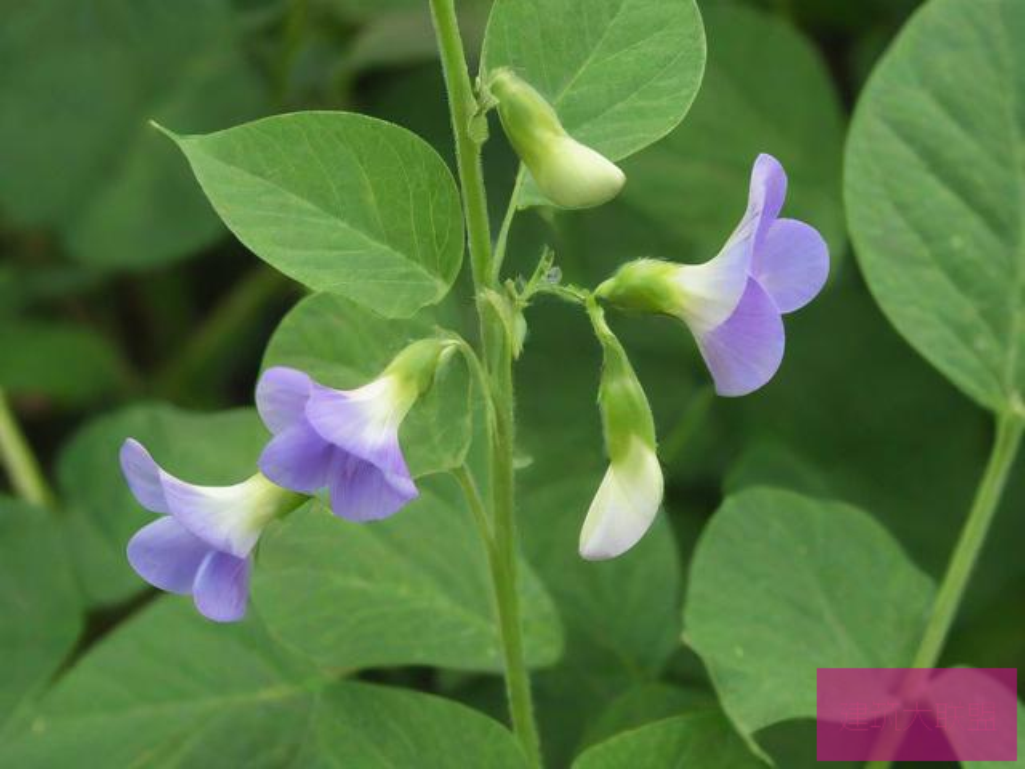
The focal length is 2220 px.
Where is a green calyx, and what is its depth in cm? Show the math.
Pixel: (620, 394)
Endpoints: (596, 303), (628, 457)
Size in the image = √((628 - 596)² + (457 - 303)²) = 157 px
Actual size ≈ 1.2 cm
Depth = focal length · actual size / size in the image = 2220 · 1.2 / 157 = 17.0 cm
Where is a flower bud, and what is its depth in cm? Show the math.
Pixel: (625, 458)
Endpoints: (599, 311), (619, 555)
Size in the image = √((619 - 599)² + (555 - 311)²) = 245 px
Actual size ≈ 1.9 cm
Depth = focal length · actual size / size in the image = 2220 · 1.9 / 245 = 17.2 cm
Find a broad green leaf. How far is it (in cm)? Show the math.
Pixel: (394, 588)
Endpoints: (257, 569), (558, 617)
Size in the image = √((558 - 257)² + (617 - 569)²) = 305 px
Actual size ≈ 2.9 cm
Depth = focal length · actual size / size in the image = 2220 · 2.9 / 305 = 21.1 cm
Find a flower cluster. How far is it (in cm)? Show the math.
Pixel: (381, 406)
Endpoints: (132, 559), (809, 228)
Size in the image = √((809 - 132)² + (559 - 228)²) = 754 px
Actual size ≈ 5.6 cm
Depth = focal length · actual size / size in the image = 2220 · 5.6 / 754 = 16.5 cm
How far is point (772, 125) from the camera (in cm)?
27.1
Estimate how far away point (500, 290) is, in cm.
17.4
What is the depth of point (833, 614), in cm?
20.6
